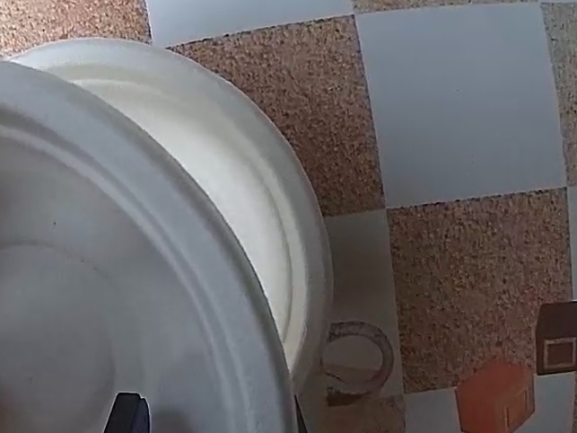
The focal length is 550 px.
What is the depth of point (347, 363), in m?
0.182
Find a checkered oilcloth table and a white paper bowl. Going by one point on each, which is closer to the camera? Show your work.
Checkered oilcloth table: pixel (470, 84), depth ≈ 15.7 cm
White paper bowl: pixel (247, 184), depth ≈ 12.8 cm
Compare the depths: 12.8 < 15.7
Closer: white paper bowl
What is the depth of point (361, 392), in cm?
18.3
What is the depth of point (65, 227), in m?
0.124
